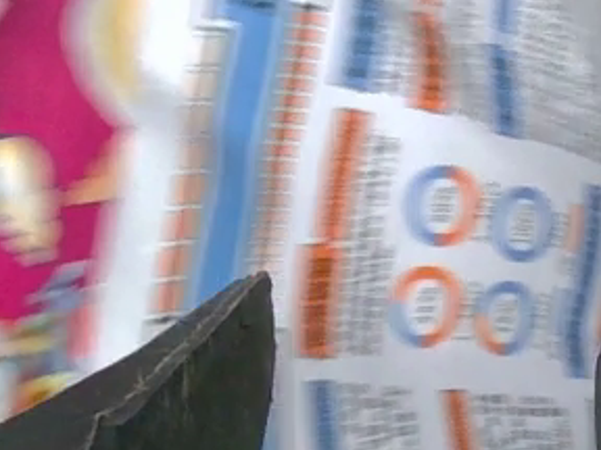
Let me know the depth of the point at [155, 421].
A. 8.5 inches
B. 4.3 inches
B
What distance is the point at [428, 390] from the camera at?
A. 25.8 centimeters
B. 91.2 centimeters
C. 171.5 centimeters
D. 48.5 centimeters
A
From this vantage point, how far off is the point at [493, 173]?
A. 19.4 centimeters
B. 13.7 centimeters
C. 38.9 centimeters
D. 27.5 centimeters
D
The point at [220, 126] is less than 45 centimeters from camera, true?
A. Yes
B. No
A
